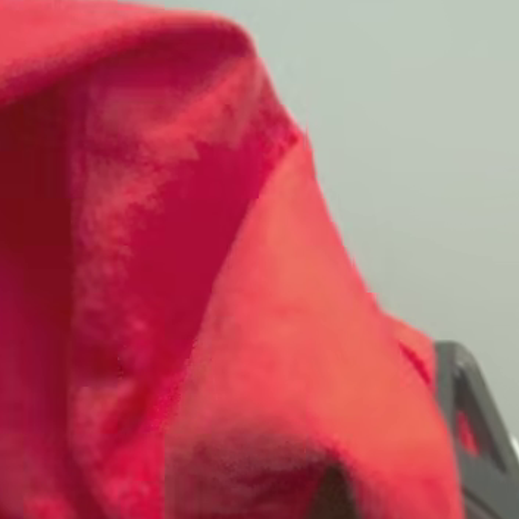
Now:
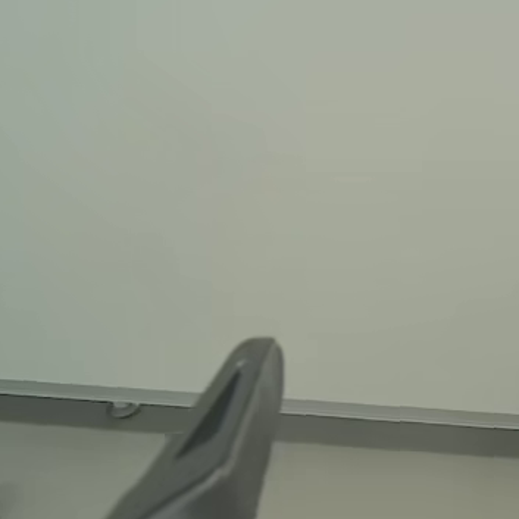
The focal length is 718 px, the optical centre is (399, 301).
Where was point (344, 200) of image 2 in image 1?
out of view
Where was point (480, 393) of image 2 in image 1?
out of view
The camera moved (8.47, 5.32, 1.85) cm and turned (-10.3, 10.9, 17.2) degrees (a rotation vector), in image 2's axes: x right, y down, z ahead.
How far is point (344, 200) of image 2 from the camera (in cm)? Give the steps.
Match in image 1: out of view, so can't triangulate
Depth ~ 60.0 cm
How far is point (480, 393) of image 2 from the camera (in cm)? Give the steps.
Match in image 1: out of view, so can't triangulate
Depth ~ 69.1 cm
